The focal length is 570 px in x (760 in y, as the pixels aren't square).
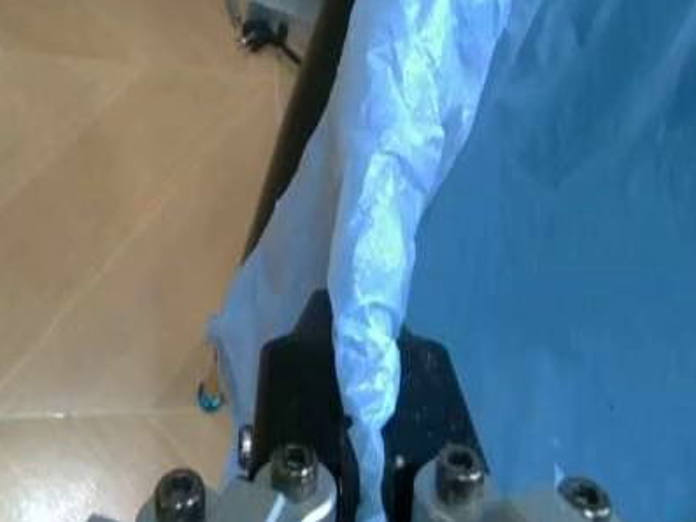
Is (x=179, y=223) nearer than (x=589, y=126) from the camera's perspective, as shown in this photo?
No

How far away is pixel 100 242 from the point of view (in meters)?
0.738

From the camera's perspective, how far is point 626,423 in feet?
0.734

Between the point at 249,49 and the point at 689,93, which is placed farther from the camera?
the point at 249,49

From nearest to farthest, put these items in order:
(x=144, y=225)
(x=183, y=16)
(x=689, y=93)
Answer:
(x=689, y=93)
(x=144, y=225)
(x=183, y=16)

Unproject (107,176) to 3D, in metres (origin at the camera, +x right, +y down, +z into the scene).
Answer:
(-0.333, -0.089, 0.773)

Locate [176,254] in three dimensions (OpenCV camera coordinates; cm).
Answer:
(-23.5, -0.7, 76.7)

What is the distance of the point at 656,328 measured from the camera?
8.64 inches

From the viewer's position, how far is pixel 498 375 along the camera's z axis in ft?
0.745

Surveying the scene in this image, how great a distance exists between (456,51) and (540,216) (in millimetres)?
112

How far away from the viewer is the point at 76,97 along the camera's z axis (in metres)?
0.796

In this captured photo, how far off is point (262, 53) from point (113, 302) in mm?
392

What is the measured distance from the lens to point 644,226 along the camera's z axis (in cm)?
21.4

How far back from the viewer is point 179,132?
2.727ft

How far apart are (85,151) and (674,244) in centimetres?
74.7

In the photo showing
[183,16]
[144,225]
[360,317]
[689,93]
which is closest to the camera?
[360,317]

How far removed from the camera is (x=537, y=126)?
206mm

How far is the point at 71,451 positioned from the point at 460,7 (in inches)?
26.13

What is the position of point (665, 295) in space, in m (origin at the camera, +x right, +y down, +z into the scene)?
(0.116, 0.010, 0.217)

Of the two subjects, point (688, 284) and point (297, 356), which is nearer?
point (297, 356)

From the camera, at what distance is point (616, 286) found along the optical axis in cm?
21.9

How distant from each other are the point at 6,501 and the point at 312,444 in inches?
25.98

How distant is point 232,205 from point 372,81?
0.731 meters
